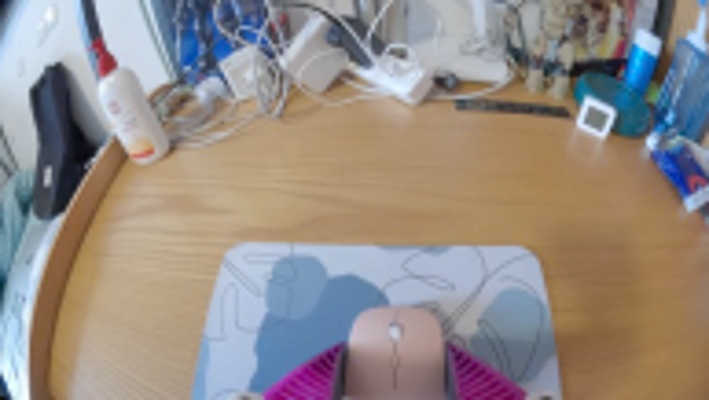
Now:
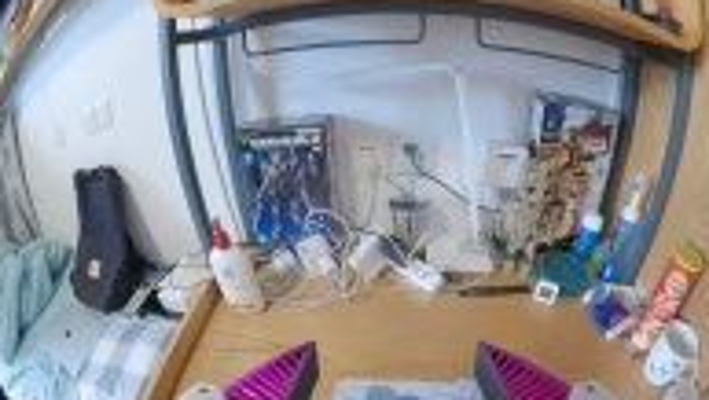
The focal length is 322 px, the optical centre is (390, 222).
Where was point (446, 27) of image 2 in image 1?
out of view
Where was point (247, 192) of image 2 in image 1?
[165, 15]
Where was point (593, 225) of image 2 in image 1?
[649, 46]
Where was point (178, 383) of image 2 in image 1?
[67, 278]
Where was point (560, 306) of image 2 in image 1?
[615, 146]
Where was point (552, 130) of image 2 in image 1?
out of view
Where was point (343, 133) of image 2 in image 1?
out of view
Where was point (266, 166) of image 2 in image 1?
out of view
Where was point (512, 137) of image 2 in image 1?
out of view
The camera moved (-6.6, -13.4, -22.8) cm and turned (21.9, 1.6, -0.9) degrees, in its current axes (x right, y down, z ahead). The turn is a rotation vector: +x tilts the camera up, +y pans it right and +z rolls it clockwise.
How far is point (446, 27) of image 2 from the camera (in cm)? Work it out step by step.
Same point in image 1: out of view, so can't triangulate
Depth ≈ 54.0 cm
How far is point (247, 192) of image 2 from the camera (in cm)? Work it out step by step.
Same point in image 1: (165, 15)
Lens distortion: too large to triangulate
Depth ≈ 66.3 cm
